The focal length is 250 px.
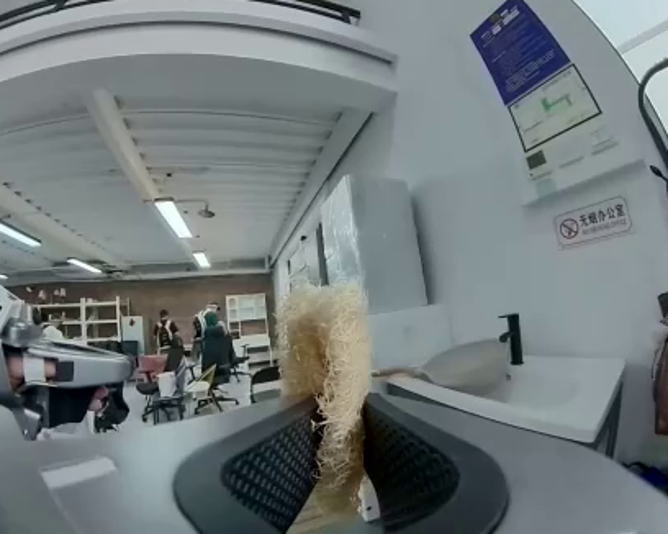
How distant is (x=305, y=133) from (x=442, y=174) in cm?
149.1

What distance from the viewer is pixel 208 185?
109.52 inches

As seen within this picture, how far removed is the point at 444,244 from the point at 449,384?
693 mm

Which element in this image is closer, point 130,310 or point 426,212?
point 426,212

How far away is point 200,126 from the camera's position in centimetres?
182.5

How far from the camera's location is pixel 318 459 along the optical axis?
86mm

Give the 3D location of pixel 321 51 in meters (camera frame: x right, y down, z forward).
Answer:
(-0.094, -1.316, 1.252)

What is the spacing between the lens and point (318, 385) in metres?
0.10

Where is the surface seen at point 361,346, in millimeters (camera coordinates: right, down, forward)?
(11, 33, 98)

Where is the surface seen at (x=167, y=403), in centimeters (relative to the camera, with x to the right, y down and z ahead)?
(-224.4, 179.1, 273.0)

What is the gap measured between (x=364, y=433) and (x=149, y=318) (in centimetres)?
590.9

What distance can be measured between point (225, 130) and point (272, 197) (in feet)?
4.59

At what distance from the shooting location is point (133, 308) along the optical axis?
14.677 feet

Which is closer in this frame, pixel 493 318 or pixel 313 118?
pixel 493 318

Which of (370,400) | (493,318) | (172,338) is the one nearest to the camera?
(370,400)

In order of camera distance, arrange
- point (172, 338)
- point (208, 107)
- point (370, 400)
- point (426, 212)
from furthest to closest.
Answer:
point (172, 338)
point (208, 107)
point (426, 212)
point (370, 400)

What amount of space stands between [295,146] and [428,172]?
1549 millimetres

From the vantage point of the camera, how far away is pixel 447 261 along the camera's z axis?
1.12 metres

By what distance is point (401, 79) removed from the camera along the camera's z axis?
4.410 feet

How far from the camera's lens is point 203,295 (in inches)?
184.24

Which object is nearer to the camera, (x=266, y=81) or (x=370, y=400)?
(x=370, y=400)

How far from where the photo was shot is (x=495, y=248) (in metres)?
0.88

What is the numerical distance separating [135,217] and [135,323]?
2.89 m
